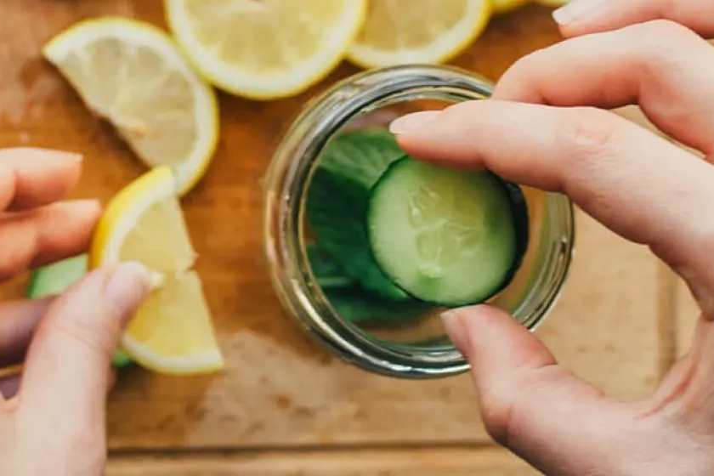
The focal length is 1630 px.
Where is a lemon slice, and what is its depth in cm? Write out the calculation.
Location: (171, 260)
Opposite edges: (134, 180), (186, 373)
Apparent size = sqrt((186 - 134)^2 + (373 - 180)^2) = 200 px
Actual size: about 5.7 cm
Distance = focal length * actual size / apparent size = 1630 * 5.7 / 200 = 46.5 cm
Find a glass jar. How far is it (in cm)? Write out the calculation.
Location: (347, 306)
Opposite edges: (314, 98), (466, 369)
Apparent size = sqrt((466 - 314)^2 + (369 - 98)^2) = 311 px
Actual size: about 8.3 cm
Distance = focal length * actual size / apparent size = 1630 * 8.3 / 311 = 43.5 cm
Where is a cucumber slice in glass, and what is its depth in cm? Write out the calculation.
Location: (446, 232)
Opposite edges: (368, 204), (522, 256)
Apparent size = sqrt((522 - 368)^2 + (256 - 204)^2) = 163 px
Actual size: about 3.9 cm
Distance = focal length * actual size / apparent size = 1630 * 3.9 / 163 = 39.0 cm
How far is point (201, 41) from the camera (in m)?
0.480
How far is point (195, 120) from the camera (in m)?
0.489
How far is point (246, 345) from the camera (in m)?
0.504
